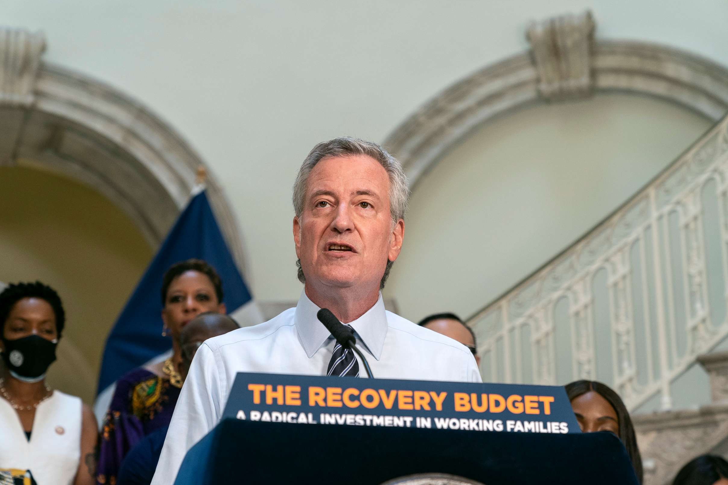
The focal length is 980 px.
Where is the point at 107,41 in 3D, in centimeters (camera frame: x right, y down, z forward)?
(-195, -153, 745)

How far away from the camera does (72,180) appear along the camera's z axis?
31.6 ft

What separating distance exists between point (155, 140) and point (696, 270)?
13.1 feet

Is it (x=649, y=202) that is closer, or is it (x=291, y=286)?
(x=649, y=202)

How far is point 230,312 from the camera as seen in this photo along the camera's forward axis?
5898 mm

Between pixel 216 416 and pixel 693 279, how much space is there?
4587 millimetres

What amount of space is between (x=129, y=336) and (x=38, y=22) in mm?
2836

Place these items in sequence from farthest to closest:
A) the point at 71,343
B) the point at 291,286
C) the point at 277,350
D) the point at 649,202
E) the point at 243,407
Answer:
the point at 71,343 → the point at 291,286 → the point at 649,202 → the point at 277,350 → the point at 243,407

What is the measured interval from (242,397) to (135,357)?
4742 millimetres

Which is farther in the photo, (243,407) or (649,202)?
(649,202)

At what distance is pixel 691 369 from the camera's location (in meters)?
6.74

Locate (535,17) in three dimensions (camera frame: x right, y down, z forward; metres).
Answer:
(1.29, -1.69, 7.37)

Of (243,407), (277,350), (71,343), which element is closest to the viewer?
(243,407)

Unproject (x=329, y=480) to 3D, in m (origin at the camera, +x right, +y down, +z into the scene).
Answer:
(-0.04, 0.29, 1.19)

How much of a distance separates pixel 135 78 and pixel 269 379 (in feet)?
21.5

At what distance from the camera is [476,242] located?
24.6ft

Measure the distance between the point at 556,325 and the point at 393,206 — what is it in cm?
533

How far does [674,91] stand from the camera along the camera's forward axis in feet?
23.4

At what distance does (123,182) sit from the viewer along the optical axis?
7834 millimetres

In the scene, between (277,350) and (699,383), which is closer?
(277,350)

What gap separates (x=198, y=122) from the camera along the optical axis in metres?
7.44

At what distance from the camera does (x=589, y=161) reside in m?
7.34

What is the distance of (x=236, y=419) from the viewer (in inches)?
45.6
